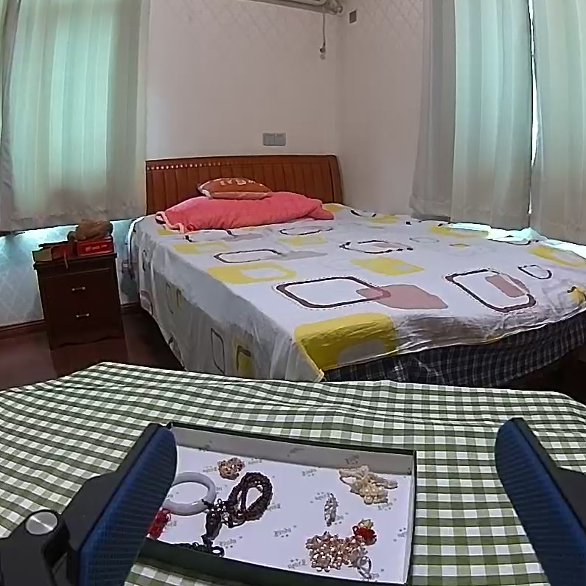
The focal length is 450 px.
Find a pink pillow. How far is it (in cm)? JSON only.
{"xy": [194, 214], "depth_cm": 228.3}
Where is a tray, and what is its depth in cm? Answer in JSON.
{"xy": [267, 553], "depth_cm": 40.2}
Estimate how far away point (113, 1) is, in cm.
196.5
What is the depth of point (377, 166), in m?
2.83
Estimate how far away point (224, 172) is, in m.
2.73
